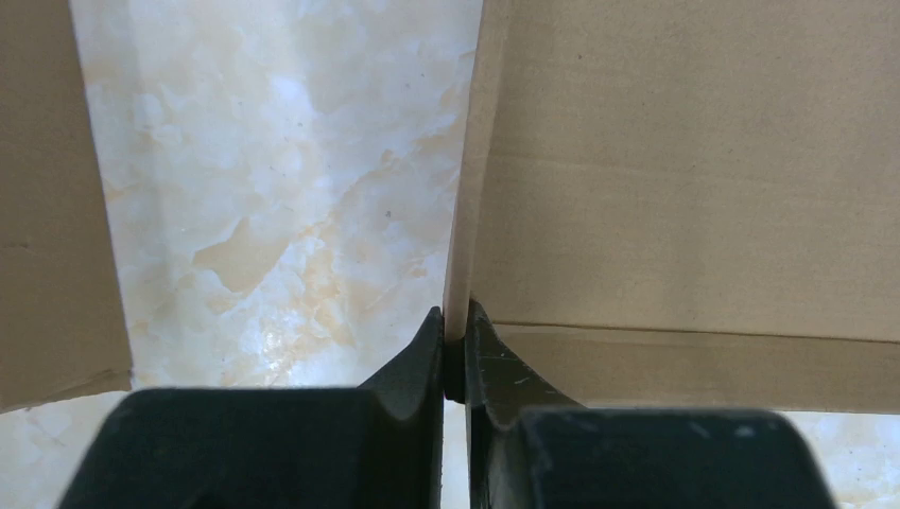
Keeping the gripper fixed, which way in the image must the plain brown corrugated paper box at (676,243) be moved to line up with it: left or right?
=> left
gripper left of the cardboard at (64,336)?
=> no
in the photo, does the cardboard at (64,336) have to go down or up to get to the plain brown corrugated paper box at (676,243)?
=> up
